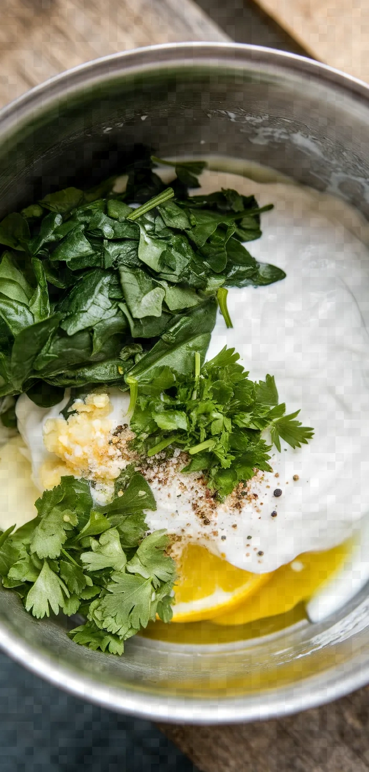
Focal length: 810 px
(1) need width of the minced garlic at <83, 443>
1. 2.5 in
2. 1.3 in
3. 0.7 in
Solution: 2. 1.3 in
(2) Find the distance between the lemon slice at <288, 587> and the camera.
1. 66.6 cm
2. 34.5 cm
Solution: 2. 34.5 cm
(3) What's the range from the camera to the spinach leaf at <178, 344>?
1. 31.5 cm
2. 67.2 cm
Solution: 1. 31.5 cm
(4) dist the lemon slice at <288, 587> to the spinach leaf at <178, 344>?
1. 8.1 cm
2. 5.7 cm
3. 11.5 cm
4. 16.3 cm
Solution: 3. 11.5 cm
